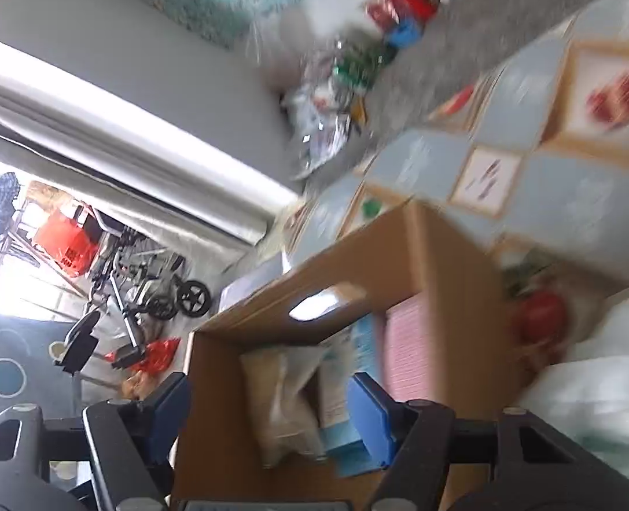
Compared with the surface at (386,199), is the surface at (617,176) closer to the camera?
yes
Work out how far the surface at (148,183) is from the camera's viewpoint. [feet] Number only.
5.3
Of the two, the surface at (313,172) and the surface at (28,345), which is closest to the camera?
surface at (313,172)
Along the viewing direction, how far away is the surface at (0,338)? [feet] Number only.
6.8
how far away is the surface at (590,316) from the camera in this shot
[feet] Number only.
0.9
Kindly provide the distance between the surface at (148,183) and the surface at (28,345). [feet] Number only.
4.8
